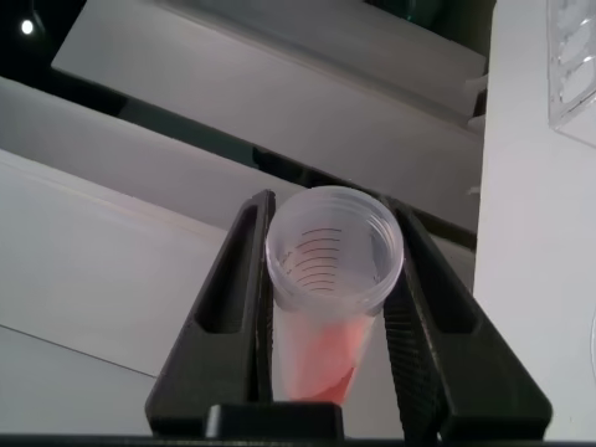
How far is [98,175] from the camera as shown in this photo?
43.38 inches

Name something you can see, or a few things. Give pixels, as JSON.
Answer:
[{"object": "tube", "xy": [333, 311]}]

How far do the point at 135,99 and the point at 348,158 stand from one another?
85.1 cm

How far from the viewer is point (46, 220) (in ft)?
2.864

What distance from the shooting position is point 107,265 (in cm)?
90.9

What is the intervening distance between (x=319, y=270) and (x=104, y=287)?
93.7cm

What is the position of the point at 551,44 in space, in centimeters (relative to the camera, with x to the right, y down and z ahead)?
(18.1, -12.8, 28.9)

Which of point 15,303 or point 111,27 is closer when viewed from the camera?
point 15,303

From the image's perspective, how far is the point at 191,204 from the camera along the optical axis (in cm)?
112.2

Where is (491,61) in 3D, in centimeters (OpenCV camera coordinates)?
(25.6, -21.5, 53.8)

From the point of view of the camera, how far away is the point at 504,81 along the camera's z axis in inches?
19.14

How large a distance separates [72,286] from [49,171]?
10.70 inches

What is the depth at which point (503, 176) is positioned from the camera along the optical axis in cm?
41.4

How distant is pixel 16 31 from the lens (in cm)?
289.2

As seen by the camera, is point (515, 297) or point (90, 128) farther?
point (90, 128)

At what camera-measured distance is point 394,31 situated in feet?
6.884

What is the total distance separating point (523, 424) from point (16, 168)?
3.347ft

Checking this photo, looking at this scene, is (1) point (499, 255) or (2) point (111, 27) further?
(2) point (111, 27)
